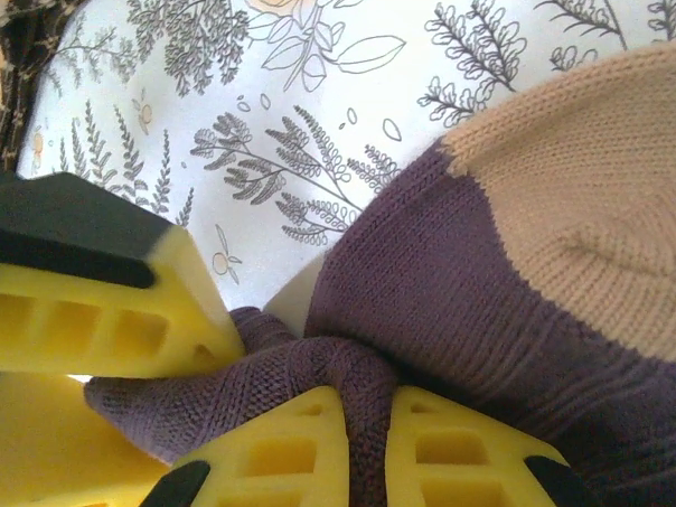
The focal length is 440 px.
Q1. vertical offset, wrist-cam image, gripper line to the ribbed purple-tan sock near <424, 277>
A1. up: 3.1 cm

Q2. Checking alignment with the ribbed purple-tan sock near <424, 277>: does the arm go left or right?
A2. right

